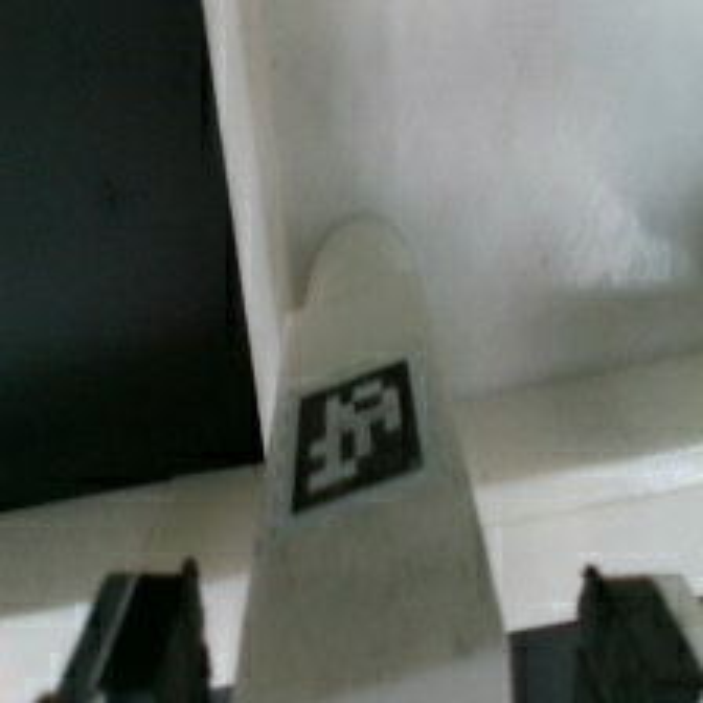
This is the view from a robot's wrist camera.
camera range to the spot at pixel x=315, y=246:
134mm
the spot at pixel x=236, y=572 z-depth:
126mm
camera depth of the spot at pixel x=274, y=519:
65mm
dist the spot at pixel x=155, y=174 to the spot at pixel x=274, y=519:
86mm
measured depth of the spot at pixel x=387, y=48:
122mm
